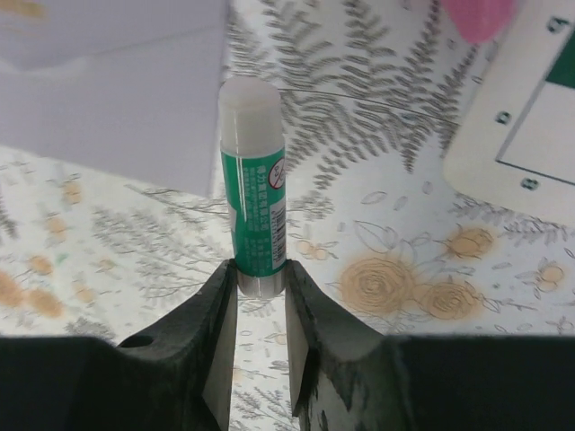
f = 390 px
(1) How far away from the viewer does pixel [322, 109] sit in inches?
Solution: 7.4 inches
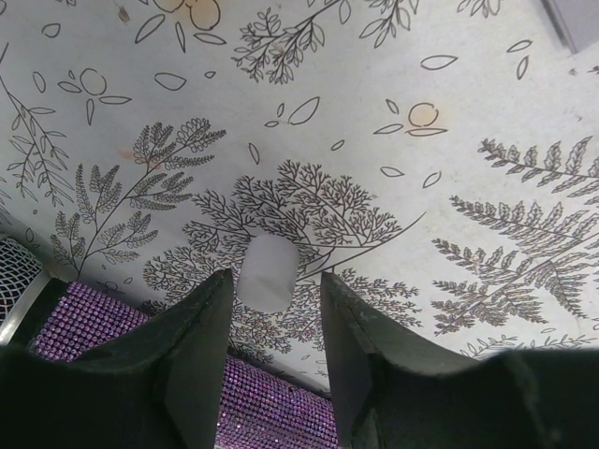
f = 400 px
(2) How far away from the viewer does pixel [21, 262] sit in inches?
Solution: 5.9 inches
